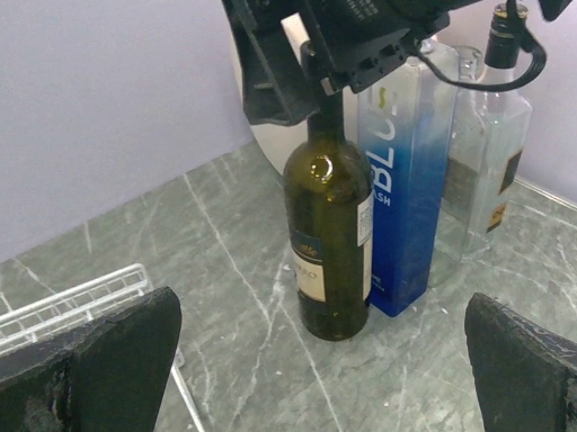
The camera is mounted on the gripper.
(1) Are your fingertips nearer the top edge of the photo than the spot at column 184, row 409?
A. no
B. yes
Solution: B
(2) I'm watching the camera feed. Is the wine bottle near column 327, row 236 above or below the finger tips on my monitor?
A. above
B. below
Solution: A
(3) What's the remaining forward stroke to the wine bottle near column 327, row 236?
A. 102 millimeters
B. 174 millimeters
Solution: B
